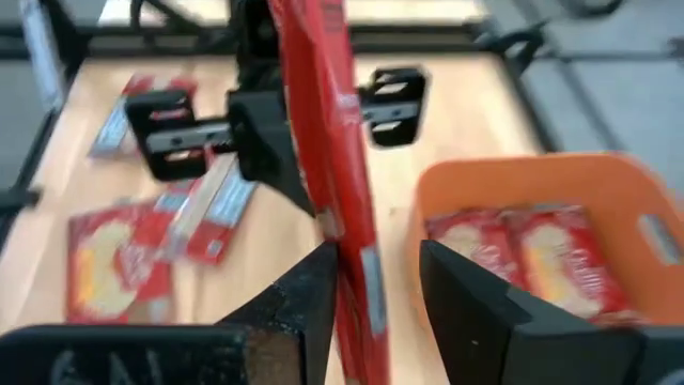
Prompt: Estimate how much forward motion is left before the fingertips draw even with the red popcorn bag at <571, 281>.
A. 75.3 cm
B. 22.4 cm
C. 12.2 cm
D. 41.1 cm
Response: B. 22.4 cm

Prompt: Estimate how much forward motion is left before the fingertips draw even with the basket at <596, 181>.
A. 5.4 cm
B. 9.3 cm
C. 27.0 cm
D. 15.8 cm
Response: C. 27.0 cm

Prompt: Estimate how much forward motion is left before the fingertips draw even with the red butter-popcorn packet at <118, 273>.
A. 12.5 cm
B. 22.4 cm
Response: B. 22.4 cm

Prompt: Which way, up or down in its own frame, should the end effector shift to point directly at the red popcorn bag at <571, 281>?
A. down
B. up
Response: A. down

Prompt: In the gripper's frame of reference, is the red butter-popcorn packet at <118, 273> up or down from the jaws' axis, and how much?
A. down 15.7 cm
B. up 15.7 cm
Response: A. down 15.7 cm

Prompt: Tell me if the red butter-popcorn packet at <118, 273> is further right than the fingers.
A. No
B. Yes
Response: A. No

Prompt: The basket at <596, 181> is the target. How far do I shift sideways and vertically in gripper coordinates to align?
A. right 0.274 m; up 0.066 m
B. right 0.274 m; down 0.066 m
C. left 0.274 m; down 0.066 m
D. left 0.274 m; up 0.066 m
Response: B. right 0.274 m; down 0.066 m

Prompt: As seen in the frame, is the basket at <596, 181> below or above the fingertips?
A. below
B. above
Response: B. above

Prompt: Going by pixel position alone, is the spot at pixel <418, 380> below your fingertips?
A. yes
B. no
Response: A. yes

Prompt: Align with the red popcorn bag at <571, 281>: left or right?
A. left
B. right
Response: B. right

